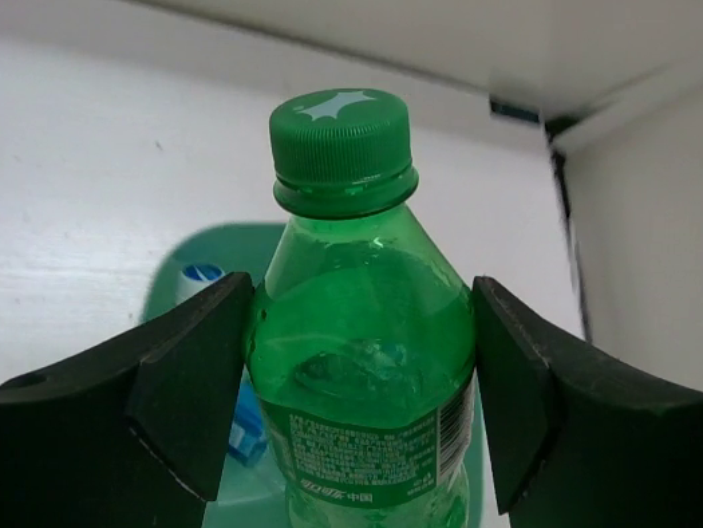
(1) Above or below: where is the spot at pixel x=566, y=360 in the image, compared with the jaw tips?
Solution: below
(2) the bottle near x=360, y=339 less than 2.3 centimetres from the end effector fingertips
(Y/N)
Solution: N
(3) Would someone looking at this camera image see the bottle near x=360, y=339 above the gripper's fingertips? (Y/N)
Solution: N
